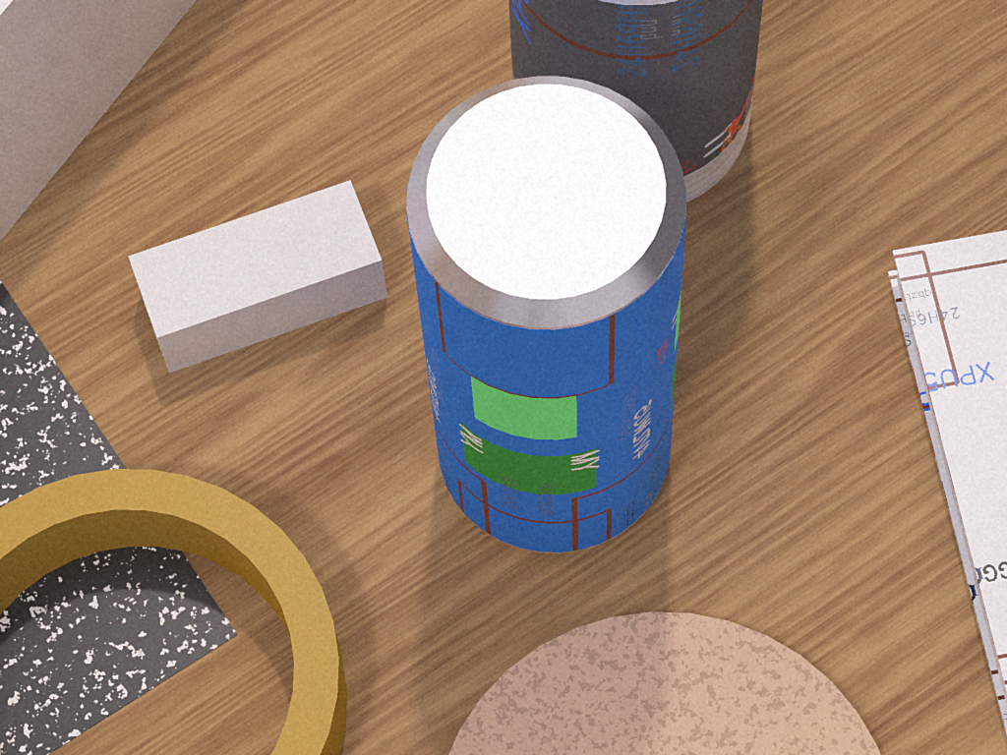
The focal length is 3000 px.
What is the Euclidean distance between the can at x=550, y=307 and the block at x=260, y=276? Roughly is fine.
about 143 mm
How much distance separates the camera from the block at x=260, y=276? Roughly is fine.
about 682 mm
how much deeper in the frame is the spot at pixel x=43, y=265 than the can at x=550, y=307
Roughly is fine.
about 153 mm
The spot at pixel x=992, y=494: less than 1000 mm from camera? Answer yes or no.
yes
Guess how far the spot at pixel x=667, y=114 is from the lens. Roughly is fine.
about 664 mm
Distance of the spot at pixel x=667, y=114 relative to the spot at pixel x=986, y=561? Roughly is fine.
about 121 mm
Camera-to-spot at pixel x=802, y=718 range? Roughly is fine.
about 656 mm
